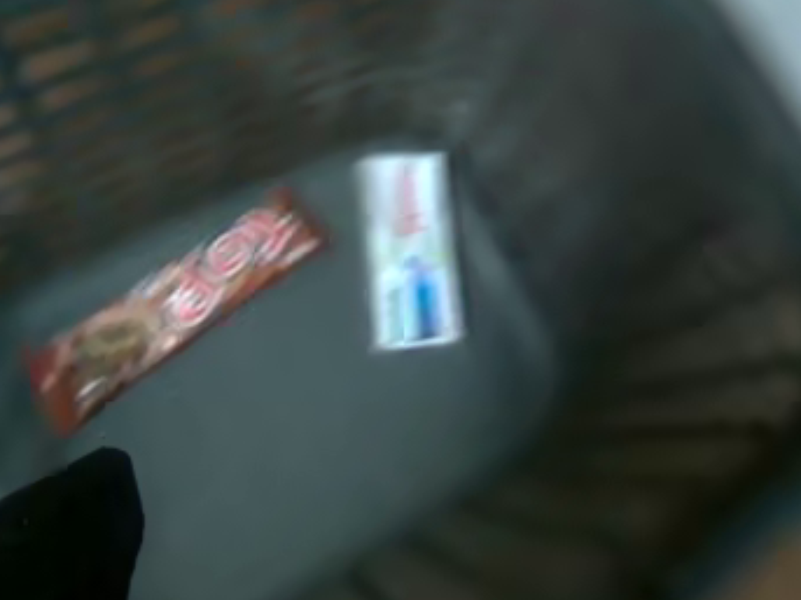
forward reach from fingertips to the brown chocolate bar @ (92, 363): 27 cm
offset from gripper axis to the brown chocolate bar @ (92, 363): 22 cm left / 18 cm down
